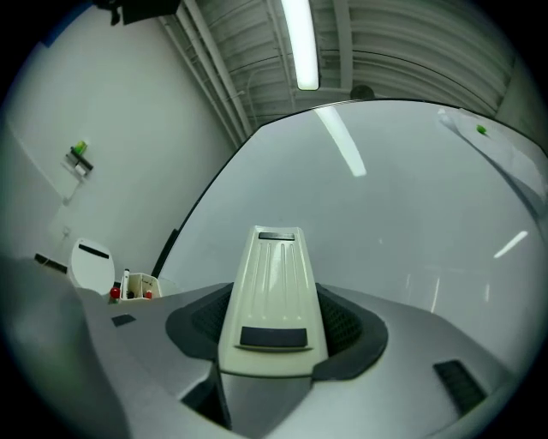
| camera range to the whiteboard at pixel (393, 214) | 0.112 m |
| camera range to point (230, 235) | 0.227 m |
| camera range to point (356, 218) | 0.133 m |
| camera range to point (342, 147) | 0.206 m |
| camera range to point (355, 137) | 0.203 m |
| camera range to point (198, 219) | 0.336 m |
